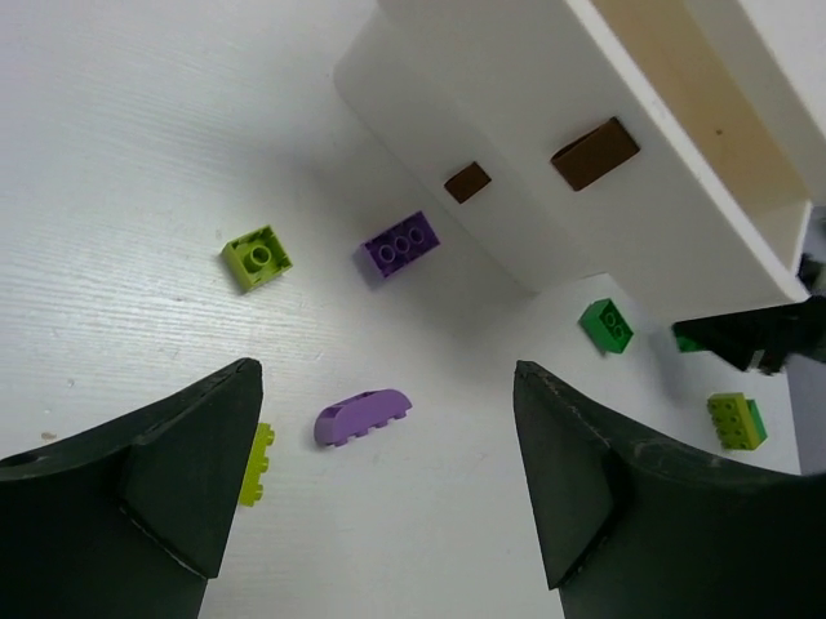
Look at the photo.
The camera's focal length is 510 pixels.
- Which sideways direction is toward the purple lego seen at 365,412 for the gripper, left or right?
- Left
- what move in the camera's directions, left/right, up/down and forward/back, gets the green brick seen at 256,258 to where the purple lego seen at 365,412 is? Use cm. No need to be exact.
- 7cm right, 10cm down and 1cm back
